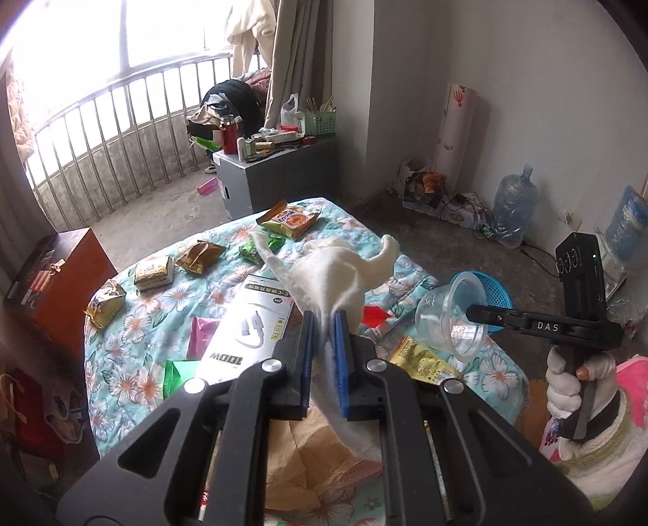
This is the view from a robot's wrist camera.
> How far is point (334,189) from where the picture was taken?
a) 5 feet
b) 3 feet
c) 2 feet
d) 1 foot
a
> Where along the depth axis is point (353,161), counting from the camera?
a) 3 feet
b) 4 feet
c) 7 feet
b
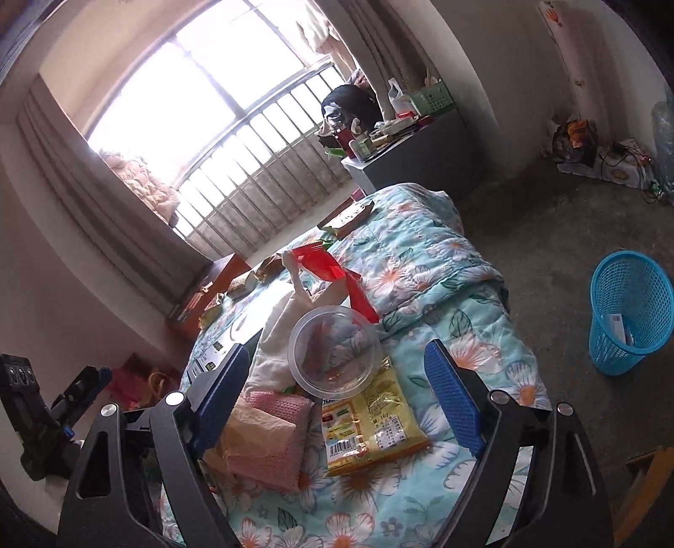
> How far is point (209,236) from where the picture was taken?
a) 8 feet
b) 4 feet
a
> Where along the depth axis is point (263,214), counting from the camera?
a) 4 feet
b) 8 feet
b
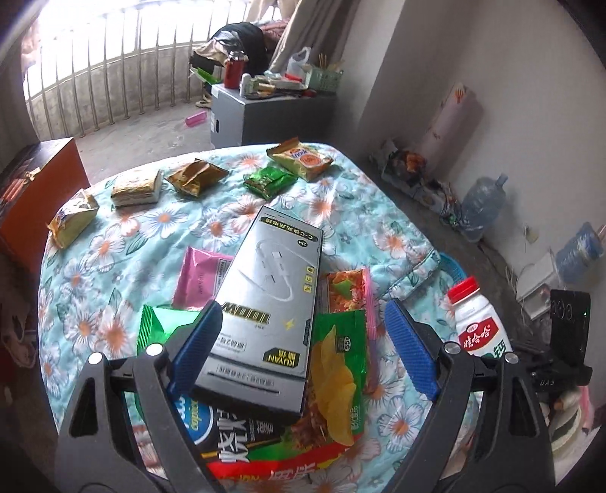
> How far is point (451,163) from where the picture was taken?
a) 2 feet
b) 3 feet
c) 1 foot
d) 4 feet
d
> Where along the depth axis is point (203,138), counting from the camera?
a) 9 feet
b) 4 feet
b
